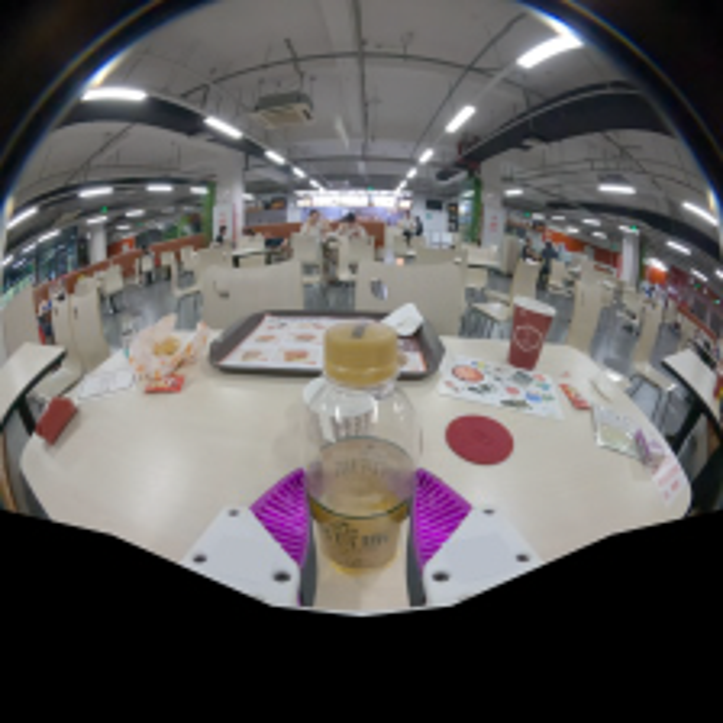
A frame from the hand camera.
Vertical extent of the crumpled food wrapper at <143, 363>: 64 mm
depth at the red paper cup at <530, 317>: 425 mm
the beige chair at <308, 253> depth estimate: 3601 mm
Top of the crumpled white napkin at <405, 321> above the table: 48 mm
